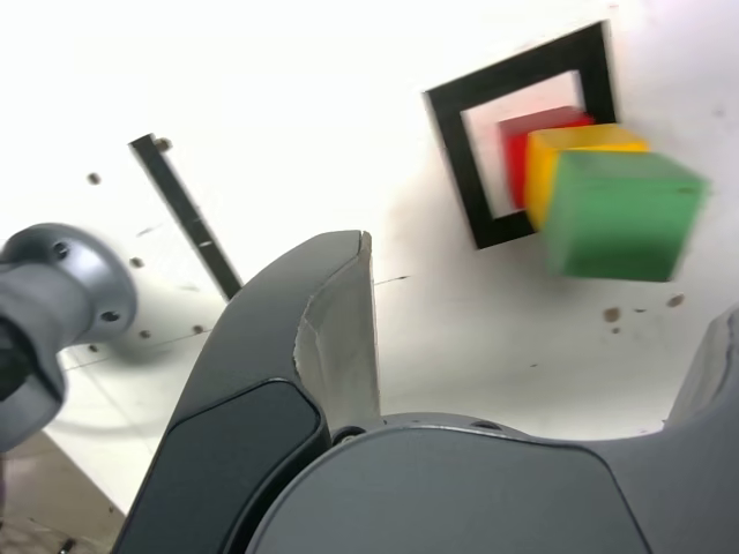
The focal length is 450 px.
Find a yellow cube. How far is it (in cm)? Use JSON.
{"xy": [609, 137], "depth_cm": 19.1}
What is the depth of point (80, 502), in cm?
195.2
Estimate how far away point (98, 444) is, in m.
0.464
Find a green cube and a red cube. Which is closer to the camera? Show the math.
Green cube: at (625, 208), depth ~ 15.2 cm
Red cube: at (514, 129), depth ~ 23.7 cm
Compare the depths: 15.2 < 23.7
Closer to the camera: green cube
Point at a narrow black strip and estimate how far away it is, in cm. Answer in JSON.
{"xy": [176, 196], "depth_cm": 31.1}
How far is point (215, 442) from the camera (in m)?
0.066
